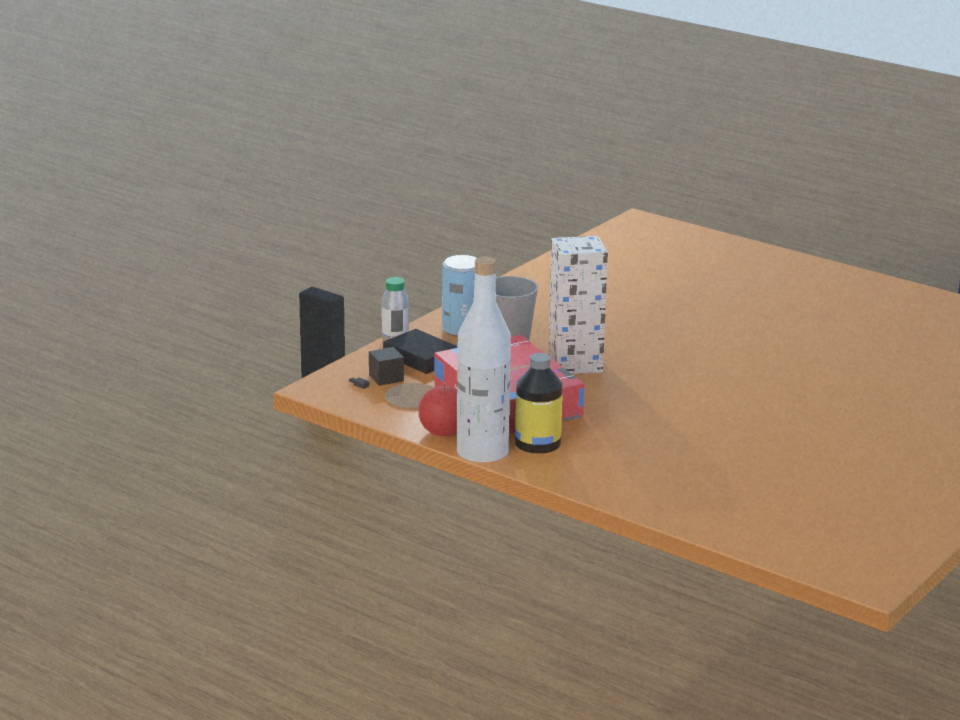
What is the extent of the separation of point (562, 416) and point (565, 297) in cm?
20.8

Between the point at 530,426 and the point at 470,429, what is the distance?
9.2 centimetres

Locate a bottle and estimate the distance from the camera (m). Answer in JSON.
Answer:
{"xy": [538, 407], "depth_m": 2.973}

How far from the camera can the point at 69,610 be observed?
4053 millimetres

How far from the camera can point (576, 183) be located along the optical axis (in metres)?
6.318

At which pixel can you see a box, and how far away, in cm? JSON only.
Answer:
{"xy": [418, 349], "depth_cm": 327.0}

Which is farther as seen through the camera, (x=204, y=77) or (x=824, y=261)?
(x=204, y=77)

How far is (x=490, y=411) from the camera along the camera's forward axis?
2946 millimetres

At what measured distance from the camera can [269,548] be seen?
14.050ft

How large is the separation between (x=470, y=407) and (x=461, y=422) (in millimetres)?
35

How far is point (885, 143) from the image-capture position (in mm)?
6699

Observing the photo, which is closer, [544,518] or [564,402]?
[564,402]

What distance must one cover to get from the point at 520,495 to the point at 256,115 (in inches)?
163.57

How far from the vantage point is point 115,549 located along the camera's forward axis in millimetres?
4271

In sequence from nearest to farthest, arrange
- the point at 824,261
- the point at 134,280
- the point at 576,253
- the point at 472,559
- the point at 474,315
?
the point at 474,315 → the point at 576,253 → the point at 824,261 → the point at 472,559 → the point at 134,280

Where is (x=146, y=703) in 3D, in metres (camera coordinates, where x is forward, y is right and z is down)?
(3.767, -0.614, 0.632)

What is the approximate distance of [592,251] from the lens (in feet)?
10.415

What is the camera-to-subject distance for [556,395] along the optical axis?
9.765 ft

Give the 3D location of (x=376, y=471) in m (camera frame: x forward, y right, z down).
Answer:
(4.597, -0.232, 0.250)
